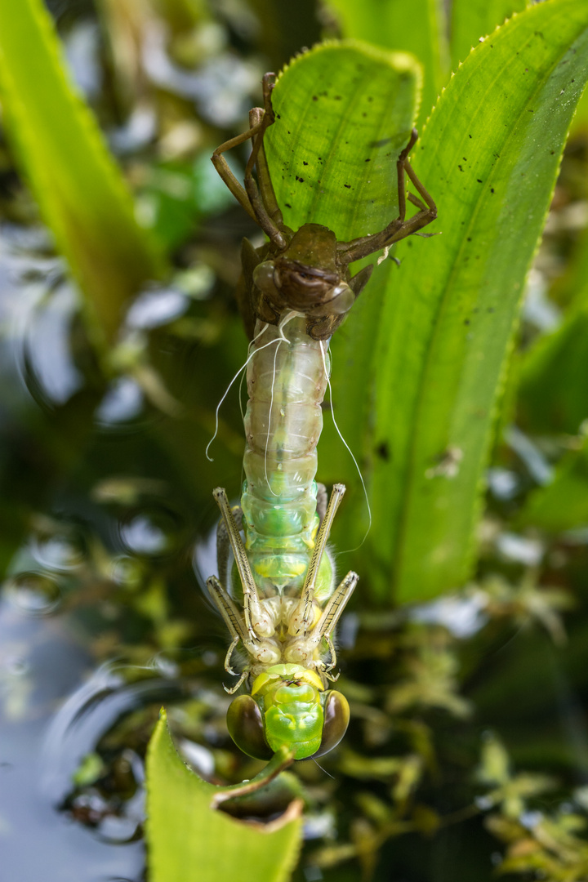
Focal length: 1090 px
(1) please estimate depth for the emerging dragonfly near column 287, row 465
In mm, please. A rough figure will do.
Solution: 83 millimeters
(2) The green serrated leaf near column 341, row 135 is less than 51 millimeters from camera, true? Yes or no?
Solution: no
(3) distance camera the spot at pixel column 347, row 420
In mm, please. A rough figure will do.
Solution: 101 millimeters
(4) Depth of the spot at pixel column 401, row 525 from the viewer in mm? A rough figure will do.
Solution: 114 millimeters
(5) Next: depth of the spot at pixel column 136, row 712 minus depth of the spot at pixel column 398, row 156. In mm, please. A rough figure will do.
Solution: 39 millimeters
